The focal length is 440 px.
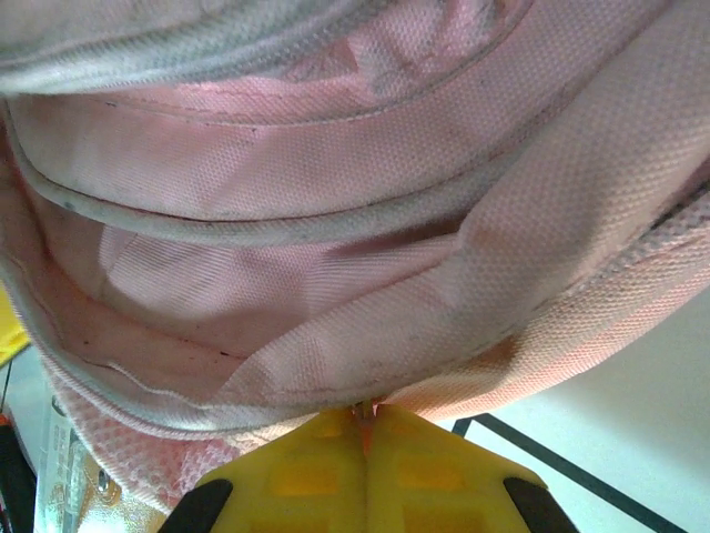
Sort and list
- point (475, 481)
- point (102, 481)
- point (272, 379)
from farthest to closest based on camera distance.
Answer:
point (102, 481) → point (272, 379) → point (475, 481)

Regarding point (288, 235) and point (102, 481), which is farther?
point (102, 481)

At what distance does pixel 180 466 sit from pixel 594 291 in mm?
107

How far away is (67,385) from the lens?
0.116m

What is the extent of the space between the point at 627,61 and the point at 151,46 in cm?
8.6

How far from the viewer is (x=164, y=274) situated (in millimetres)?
115

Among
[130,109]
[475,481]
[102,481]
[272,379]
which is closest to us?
[475,481]

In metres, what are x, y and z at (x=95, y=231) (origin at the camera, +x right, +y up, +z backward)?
(-0.076, 0.012, -0.128)

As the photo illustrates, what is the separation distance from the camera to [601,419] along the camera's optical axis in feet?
0.347

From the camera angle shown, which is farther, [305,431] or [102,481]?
[102,481]

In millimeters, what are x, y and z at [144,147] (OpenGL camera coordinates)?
(-52, 31, -108)

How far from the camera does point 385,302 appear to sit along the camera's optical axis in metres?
0.083

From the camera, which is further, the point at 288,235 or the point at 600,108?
the point at 288,235

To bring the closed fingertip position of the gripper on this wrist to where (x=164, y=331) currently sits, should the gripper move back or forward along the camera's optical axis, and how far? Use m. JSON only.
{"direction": "forward", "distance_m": 0.024}

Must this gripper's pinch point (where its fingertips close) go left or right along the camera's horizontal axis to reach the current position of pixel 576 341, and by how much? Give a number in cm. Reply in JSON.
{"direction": "right", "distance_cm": 4.0}

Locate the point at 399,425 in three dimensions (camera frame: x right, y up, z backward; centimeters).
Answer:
(0.8, -2.8, -8.0)

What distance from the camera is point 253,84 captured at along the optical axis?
0.095 meters

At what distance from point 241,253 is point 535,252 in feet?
0.219

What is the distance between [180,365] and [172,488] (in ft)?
0.112

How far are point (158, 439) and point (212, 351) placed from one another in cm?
2.8

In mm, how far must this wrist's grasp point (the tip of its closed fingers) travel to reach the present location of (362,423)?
13

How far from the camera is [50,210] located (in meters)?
0.136

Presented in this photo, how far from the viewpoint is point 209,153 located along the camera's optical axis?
101mm

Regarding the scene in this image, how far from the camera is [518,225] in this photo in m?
0.069

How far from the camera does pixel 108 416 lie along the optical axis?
113mm

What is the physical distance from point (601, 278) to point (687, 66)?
33 mm

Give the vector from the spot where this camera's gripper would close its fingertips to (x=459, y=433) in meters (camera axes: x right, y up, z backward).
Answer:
(0.028, -0.012, -0.033)
